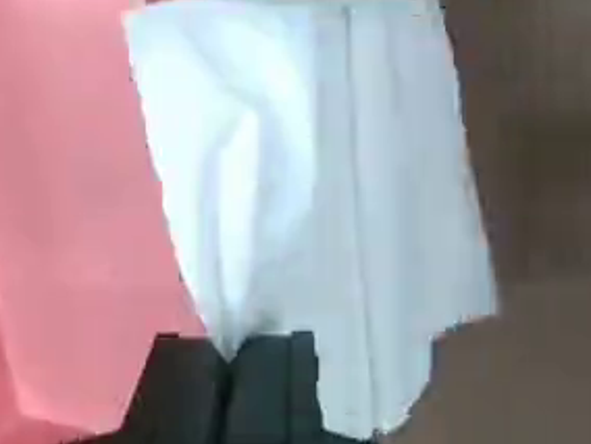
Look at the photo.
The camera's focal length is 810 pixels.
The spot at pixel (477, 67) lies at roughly 0.363 m from the camera.
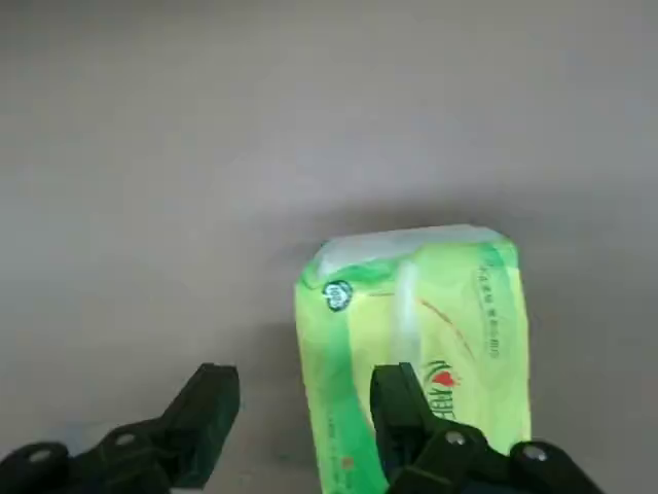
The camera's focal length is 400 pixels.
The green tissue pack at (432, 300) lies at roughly 0.174 m from the camera.
